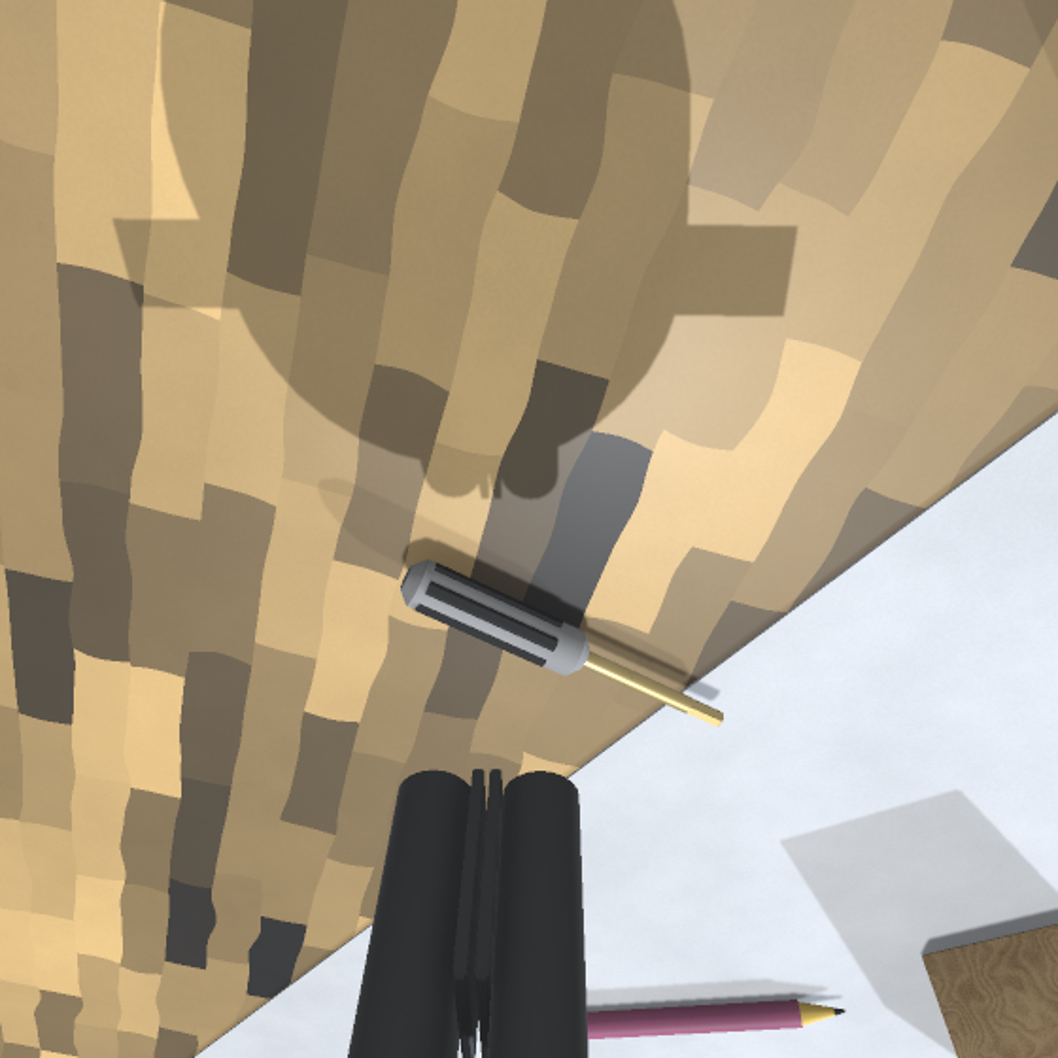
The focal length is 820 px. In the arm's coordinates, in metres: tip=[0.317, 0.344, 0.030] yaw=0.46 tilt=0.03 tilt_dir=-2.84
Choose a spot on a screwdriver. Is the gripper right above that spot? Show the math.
Screwdriver: pixel (526, 631)
Where the gripper would land: (518, 552)
Offset right in the image: about 0.002 m
Offset up in the image: about -0.014 m
Image right, in the arm's axes = (cos(yaw), sin(yaw)) = (cos(0.46), sin(0.46)) = (0.896, 0.444)
Image up, in the arm's axes = (-sin(yaw), cos(yaw)) = (-0.444, 0.896)
Move = offset right * image right + offset up * image up = 0.002 * (0.896, 0.444) + (-0.014) * (-0.444, 0.896) = (0.008, -0.012) m
New position = tip + move = (0.317, 0.344) + (0.008, -0.012) = (0.325, 0.332) m
Length of the move = sqrt(0.008^2 + (-0.012)^2) = 0.014 m
Lined up (within 0.02 m)? 0.014 < 0.02, so yes
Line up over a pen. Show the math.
Pen: pixel (705, 1019)
Where the gripper would land: (518, 552)
Offset right in the image: about 0.065 m
Offset up in the image: about -0.202 m
Image right, in the arm's axes = (cos(yaw), sin(yaw)) = (cos(0.46), sin(0.46)) = (0.896, 0.444)
Image up, in the arm's axes = (-sin(yaw), cos(yaw)) = (-0.444, 0.896)
Move = offset right * image right + offset up * image up = 0.065 * (0.896, 0.444) + (-0.202) * (-0.444, 0.896) = (0.148, -0.152) m
New position = tip + move = (0.317, 0.344) + (0.148, -0.152) = (0.465, 0.192) m
Length of the move = sqrt(0.148^2 + (-0.152)^2) = 0.212 m
Lined up to begin with (within 0.02 m)? 0.212 >= 0.02, so no
